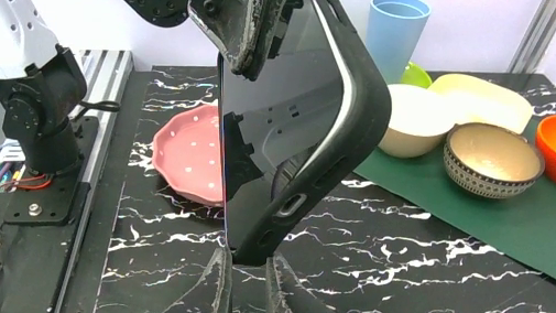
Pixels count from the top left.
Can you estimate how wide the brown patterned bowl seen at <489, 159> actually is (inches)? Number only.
4.4
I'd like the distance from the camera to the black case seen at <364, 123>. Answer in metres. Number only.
0.102
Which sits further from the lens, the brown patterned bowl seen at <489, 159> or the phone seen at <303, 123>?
brown patterned bowl
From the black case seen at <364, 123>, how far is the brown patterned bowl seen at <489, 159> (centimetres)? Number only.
52.3
